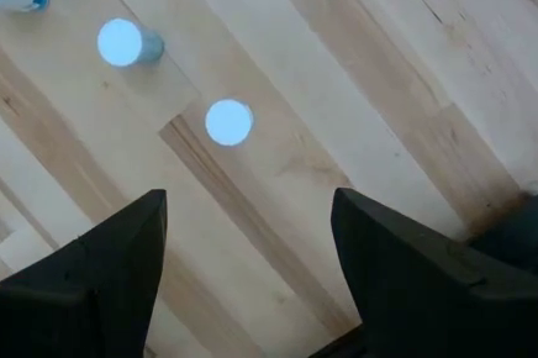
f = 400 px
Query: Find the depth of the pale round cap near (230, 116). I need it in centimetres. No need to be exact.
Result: 23 centimetres
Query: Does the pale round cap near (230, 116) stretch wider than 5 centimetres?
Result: Nope
